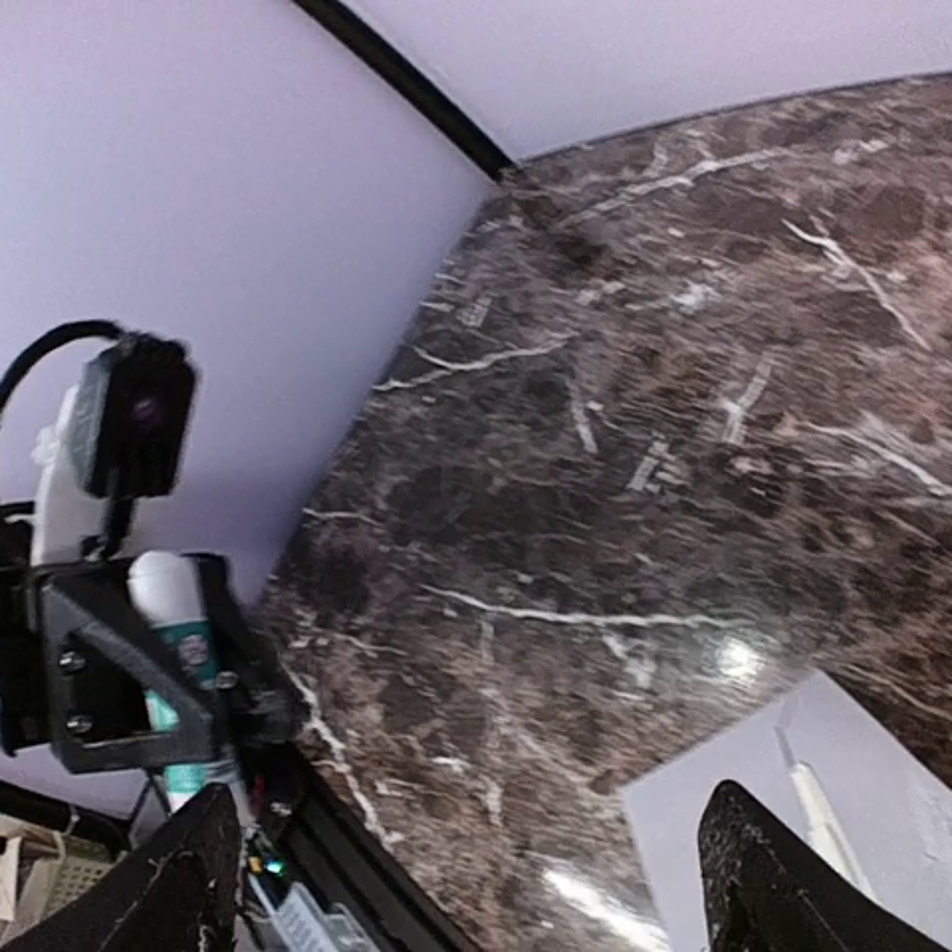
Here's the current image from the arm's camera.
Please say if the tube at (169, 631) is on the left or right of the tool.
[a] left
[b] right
[a] left
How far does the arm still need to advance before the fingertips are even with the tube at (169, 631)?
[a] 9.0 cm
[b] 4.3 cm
[a] 9.0 cm
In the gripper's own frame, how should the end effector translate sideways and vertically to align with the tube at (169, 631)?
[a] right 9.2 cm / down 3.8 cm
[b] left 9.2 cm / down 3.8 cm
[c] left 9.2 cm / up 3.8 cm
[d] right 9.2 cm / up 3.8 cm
[b] left 9.2 cm / down 3.8 cm
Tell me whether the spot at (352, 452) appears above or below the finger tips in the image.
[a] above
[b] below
[a] above
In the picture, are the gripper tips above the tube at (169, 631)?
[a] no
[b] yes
[a] no
